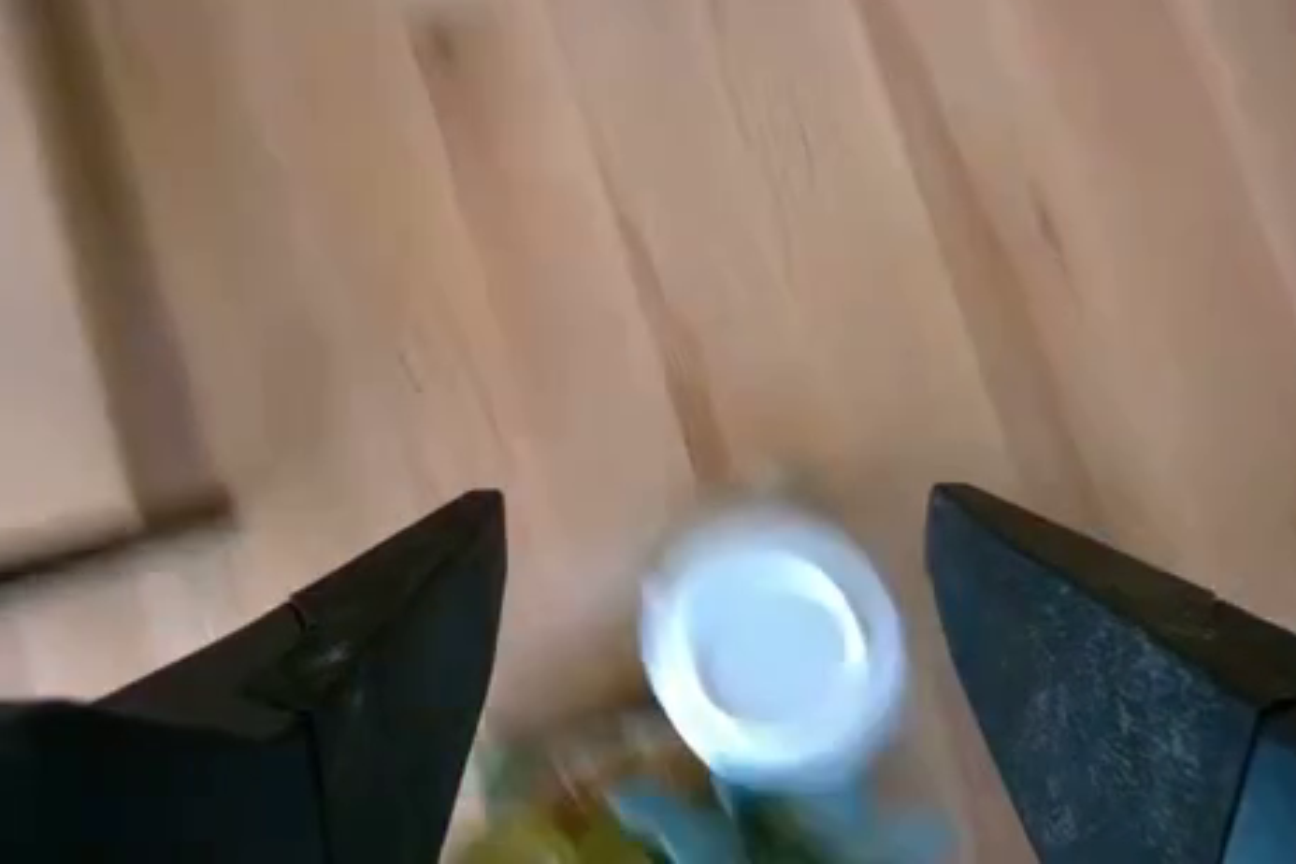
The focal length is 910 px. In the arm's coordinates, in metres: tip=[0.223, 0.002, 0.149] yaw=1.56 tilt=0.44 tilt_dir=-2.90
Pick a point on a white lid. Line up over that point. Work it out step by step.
White lid: at (772, 621)
Going straight down, the gripper lands at: (729, 475)
Offset right in the picture ≈ 0.009 m
Offset up in the picture ≈ -0.021 m
Picture right, in the arm's axes = (cos(yaw), sin(yaw)) = (cos(1.56), sin(1.56)) = (0.011, 1.000)
Picture up, in the arm's axes = (-sin(yaw), cos(yaw)) = (-1.000, 0.011)
Move = offset right · picture right + offset up · picture up = 0.009 · (0.011, 1.000) + (-0.021) · (-1.000, 0.011) = (0.021, 0.009) m
Goal = tip + move = (0.223, 0.002) + (0.021, 0.009) = (0.244, 0.011) m
Distance to move = √(0.021² + 0.009²) = 0.023 m
Lined up before moving (within 0.02 m)? 0.023 ≥ 0.02, so no
